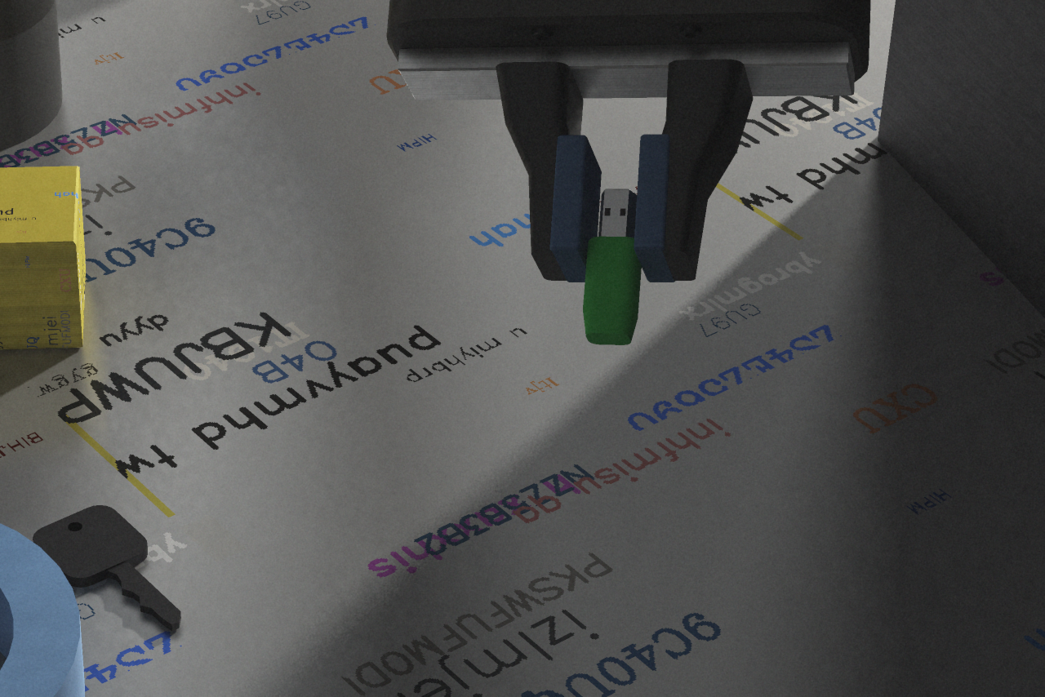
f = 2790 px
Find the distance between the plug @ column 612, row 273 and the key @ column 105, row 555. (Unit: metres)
0.196
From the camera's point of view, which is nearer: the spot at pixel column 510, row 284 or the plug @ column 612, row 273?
plug @ column 612, row 273
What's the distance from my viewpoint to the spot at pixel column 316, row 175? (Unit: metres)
0.918
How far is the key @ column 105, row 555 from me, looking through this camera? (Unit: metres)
0.751
